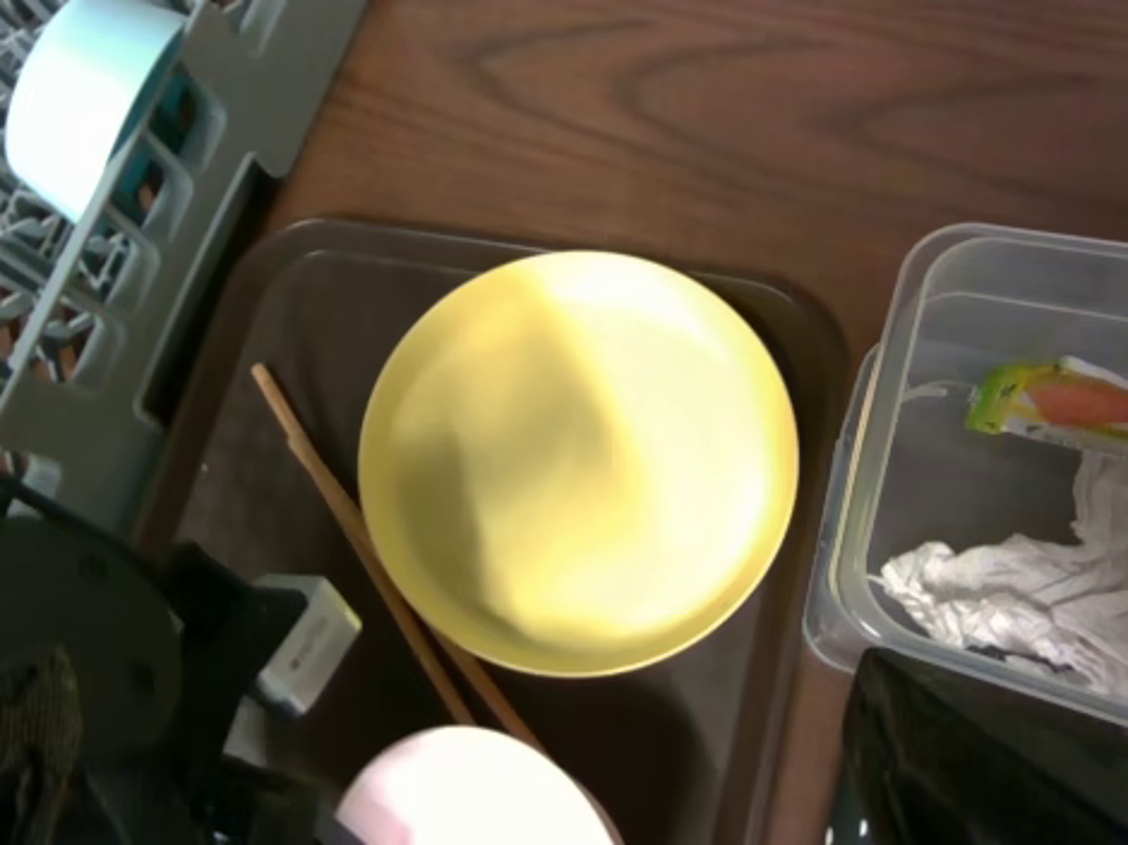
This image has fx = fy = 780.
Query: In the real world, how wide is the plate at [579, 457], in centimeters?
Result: Approximately 19 cm.
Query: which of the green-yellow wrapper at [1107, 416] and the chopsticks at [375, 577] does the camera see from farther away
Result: The chopsticks.
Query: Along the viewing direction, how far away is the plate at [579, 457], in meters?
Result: Approximately 0.35 m.
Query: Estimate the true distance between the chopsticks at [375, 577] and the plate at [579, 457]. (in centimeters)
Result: Approximately 11 cm.
